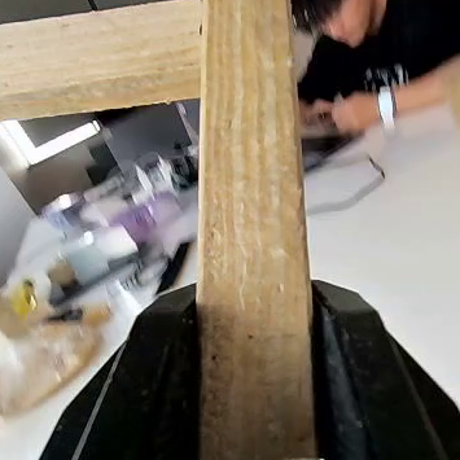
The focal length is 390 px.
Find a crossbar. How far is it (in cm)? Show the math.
Position in the image: (14, 61)
Opposite edges: (5, 24), (18, 118)
Size in pixels = sqrt((18 - 5)**2 + (118 - 24)**2) = 95 px
Actual size ~ 2.9 cm
Depth = focal length * actual size / size in pixels = 390 * 2.9 / 95 = 11.9 cm
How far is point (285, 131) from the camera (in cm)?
8.9
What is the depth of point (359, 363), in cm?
6.2
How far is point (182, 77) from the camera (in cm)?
11.3
